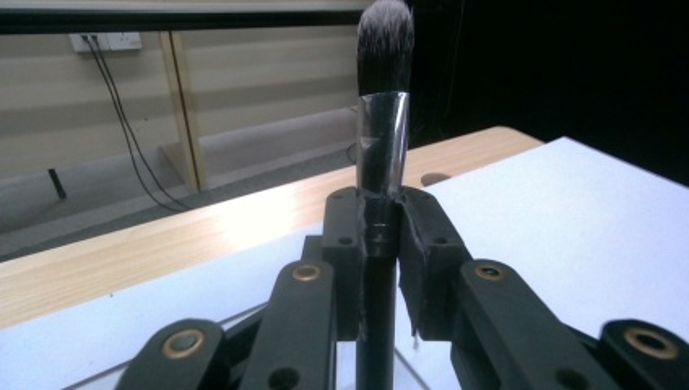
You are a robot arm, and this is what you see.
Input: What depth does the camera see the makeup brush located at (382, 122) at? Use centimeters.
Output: 8.2 centimetres
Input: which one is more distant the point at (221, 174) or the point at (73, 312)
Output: the point at (221, 174)
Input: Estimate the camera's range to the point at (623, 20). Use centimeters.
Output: 82.6 centimetres
